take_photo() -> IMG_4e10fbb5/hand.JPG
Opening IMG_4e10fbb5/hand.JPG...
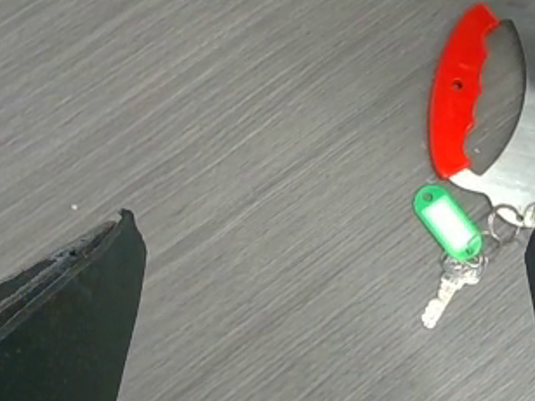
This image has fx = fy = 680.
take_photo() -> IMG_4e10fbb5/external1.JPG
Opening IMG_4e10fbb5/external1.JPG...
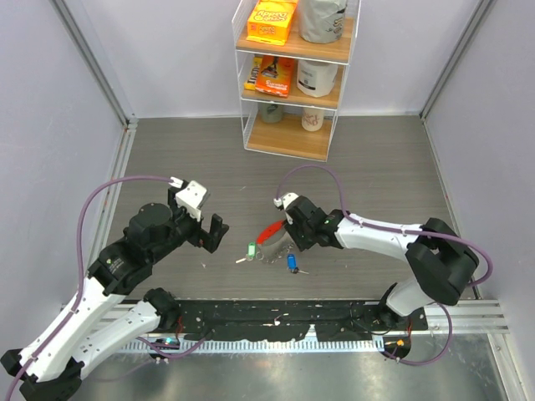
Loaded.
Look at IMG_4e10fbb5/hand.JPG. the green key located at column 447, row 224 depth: 15.0 inches
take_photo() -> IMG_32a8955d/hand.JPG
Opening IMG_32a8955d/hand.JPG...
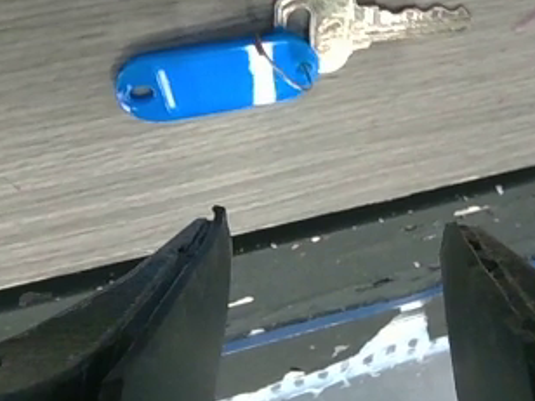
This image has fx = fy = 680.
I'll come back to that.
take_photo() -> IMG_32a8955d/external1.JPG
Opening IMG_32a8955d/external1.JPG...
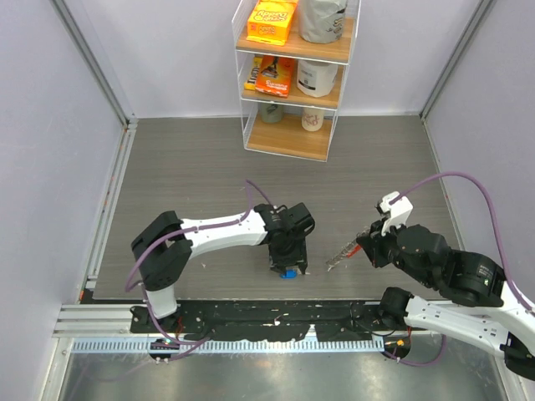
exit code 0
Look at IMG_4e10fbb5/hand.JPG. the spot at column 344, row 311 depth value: 15.1 inches
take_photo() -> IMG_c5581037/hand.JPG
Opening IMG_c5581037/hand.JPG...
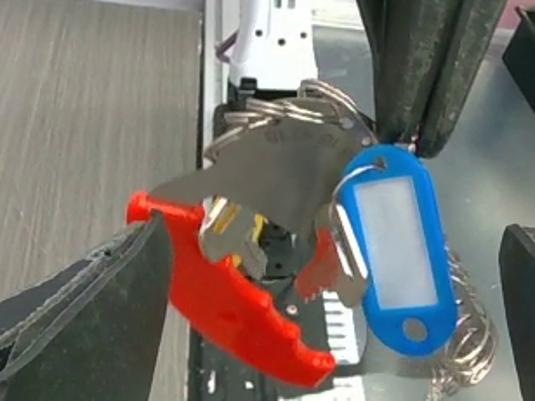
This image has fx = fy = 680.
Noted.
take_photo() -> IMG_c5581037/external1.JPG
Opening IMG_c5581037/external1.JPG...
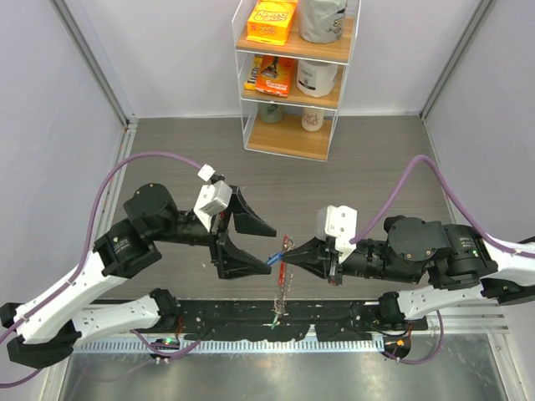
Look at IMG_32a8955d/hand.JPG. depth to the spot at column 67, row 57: 6.2 inches
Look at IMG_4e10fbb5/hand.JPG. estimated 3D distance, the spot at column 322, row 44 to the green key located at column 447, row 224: 5.4 inches
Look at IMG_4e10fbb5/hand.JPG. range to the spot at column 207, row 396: 15.1 inches
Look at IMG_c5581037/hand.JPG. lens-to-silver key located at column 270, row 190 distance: 6.7 inches
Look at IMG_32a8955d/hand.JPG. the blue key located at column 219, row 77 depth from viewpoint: 6.4 inches
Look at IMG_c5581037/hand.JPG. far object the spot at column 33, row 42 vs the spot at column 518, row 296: the spot at column 33, row 42
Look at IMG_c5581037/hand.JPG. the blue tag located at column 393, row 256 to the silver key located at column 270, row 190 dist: 1.4 inches
